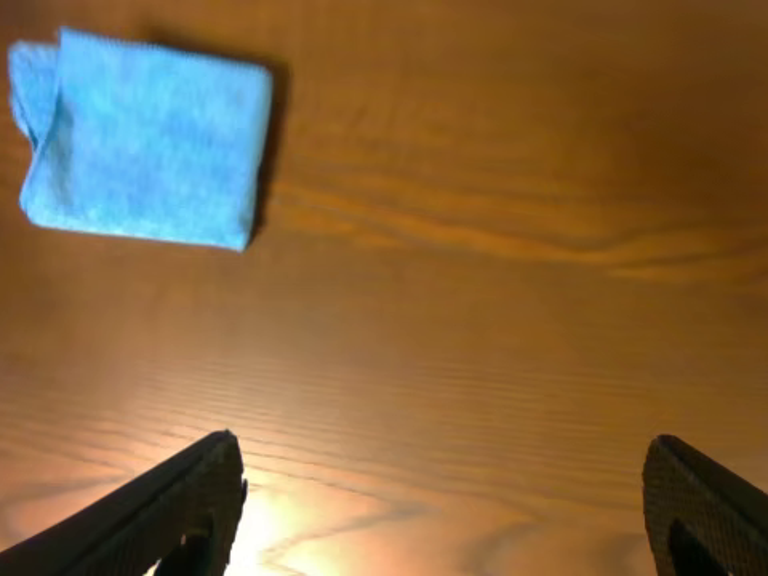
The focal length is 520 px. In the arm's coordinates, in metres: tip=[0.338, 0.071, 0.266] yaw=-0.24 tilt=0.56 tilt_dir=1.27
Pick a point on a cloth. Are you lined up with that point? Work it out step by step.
Cloth: pixel (141, 114)
Spot straight below the gripper: (424, 386)
Offset right in the picture ≈ -0.189 m
Offset up in the picture ≈ 0.177 m
Picture right, in the arm's axes = (cos(yaw), sin(yaw)) = (cos(-0.24), sin(-0.24)) = (0.971, -0.238)
Picture up, in the arm's axes = (-sin(yaw), cos(yaw)) = (0.238, 0.971)
Move = offset right × picture right + offset up × picture up = -0.189 × (0.971, -0.238) + 0.177 × (0.238, 0.971) = (-0.141, 0.217) m
Goal = tip + move = (0.338, 0.071) + (-0.141, 0.217) = (0.197, 0.288) m
Distance to move = √((-0.141)² + 0.217²) = 0.259 m
Lined up (within 0.02 m)? 0.259 ≥ 0.02, so no
